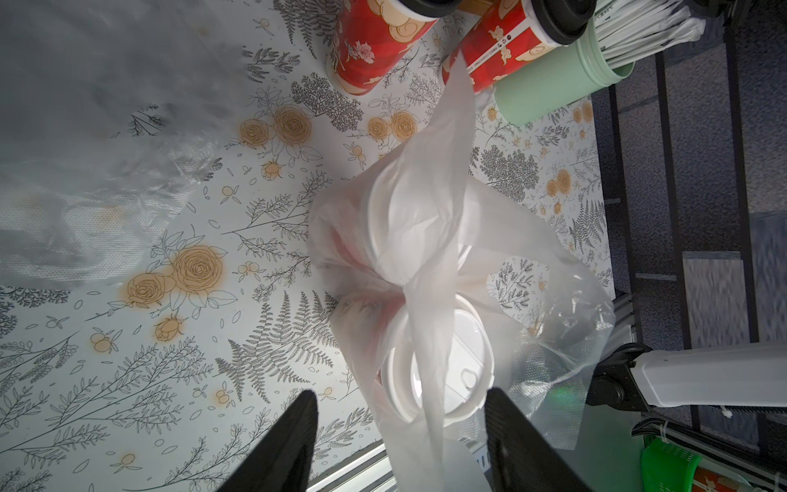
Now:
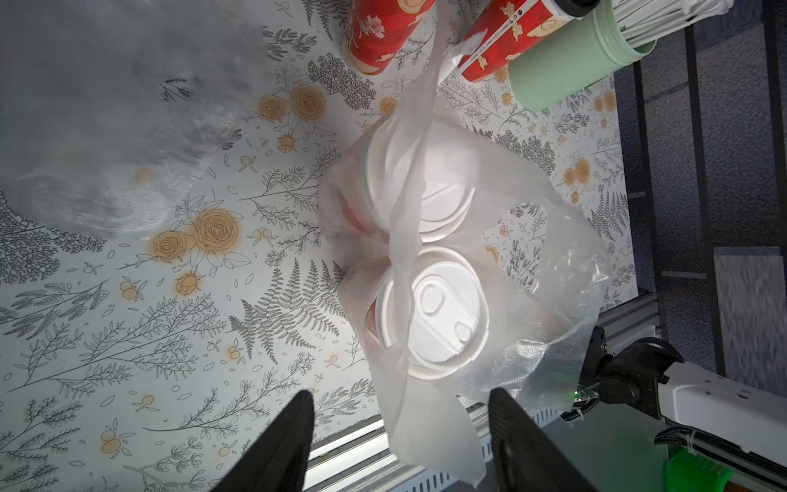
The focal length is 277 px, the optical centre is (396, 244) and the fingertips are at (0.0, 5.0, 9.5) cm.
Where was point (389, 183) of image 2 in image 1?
[398, 239]
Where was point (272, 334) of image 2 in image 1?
[263, 373]
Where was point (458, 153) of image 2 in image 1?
[465, 203]
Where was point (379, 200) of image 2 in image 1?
[384, 254]
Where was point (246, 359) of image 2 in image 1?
[236, 402]
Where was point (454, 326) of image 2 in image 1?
[461, 374]
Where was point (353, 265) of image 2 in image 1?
[346, 296]
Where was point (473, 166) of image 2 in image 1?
[476, 219]
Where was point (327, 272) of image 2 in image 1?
[318, 302]
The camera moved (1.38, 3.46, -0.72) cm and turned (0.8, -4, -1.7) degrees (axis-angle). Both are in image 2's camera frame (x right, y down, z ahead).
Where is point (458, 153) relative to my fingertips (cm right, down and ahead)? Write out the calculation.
Same point in image 1: (465, 203)
Lens distortion: small
With the camera's turn undone = (465, 203) rotated by (-0.8, 4, 1.7) degrees = (487, 209)
Parallax in y = 209 - 153 = 56 px
Pixels from centre = 209 - 244 = -35 px
Depth = (focal length × move down - pixels from centre × move ahead) / parallax = (277 × 3.46 - (-35) × (-0.72)) / 56 = (958.42 - 25.2) / 56 = 933.22 / 56 = 16.7 cm
Right of the camera ≈ 3.7 cm
Down from the camera ≈ -5.2 cm
From the fingertips = (right, down, depth) - fingertips = (3.7, -5.2, 16.7) - (0.0, 5.0, 9.5) = (3.7, -10.2, 7.2) cm
Between the fingers? no
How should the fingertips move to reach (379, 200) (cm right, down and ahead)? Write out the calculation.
Same point in image 1: (384, 254)
Lens distortion: small
With the camera's turn undone = (384, 254) rotated by (-0.8, 4, 1.7) degrees = (403, 258)
Parallax in y = 258 - 200 = 58 px
Pixels from centre = 258 - 244 = 14 px
Depth = (focal length × move down - pixels from centre × move ahead) / parallax = (277 × 3.46 - 14 × (-0.72)) / 58 = (958.42 - (-10.08)) / 58 = 968.5 / 58 = 16.7 cm
Right of the camera ≈ -1.1 cm
Down from the camera ≈ -2.5 cm
From the fingertips = (right, down, depth) - fingertips = (-1.1, -2.5, 16.7) - (0.0, 5.0, 9.5) = (-1.1, -7.5, 7.2) cm
Between the fingers? no
